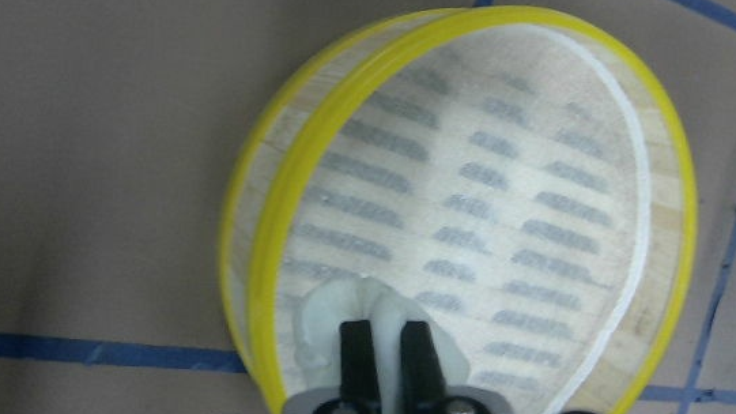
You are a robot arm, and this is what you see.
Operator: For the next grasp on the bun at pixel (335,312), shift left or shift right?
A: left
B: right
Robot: A
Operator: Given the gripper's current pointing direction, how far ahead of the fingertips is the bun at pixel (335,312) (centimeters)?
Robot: 0.9 cm
